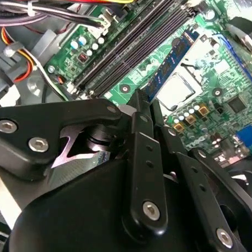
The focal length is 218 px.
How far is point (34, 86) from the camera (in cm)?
26.8
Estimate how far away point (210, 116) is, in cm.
26.9
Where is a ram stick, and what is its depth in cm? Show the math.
Position in the image: (172, 60)
Edge pixels: (147, 94), (193, 30)
Size in the image = √((193 − 147)² + (94 − 30)²) = 79 px
True size ≈ 5.4 cm
Depth = focal length × true size ÷ size in the image = 218 × 5.4 ÷ 79 = 14.9 cm
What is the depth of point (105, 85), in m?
0.246
